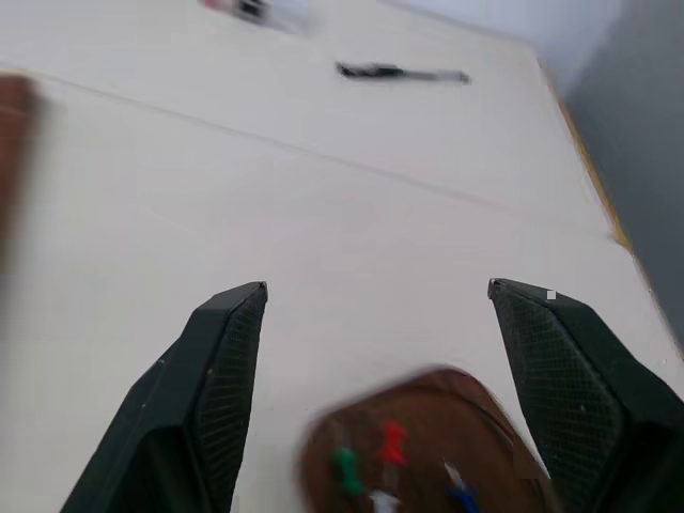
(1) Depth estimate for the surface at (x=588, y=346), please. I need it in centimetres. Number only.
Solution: 6.7
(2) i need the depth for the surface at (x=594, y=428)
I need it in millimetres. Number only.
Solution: 63
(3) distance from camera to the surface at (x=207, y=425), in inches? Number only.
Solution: 2.5
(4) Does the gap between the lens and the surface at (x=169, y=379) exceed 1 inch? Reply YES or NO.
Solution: YES.
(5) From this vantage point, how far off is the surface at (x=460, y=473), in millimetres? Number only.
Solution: 167
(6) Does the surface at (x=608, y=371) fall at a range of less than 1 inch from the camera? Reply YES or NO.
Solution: NO.
